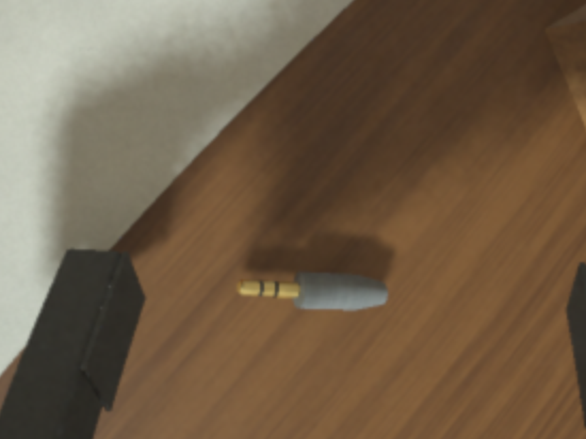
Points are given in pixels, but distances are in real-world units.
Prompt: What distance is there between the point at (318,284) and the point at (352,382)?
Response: 3.1 cm

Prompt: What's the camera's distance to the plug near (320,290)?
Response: 15.5 cm

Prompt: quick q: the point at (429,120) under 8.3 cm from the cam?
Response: no

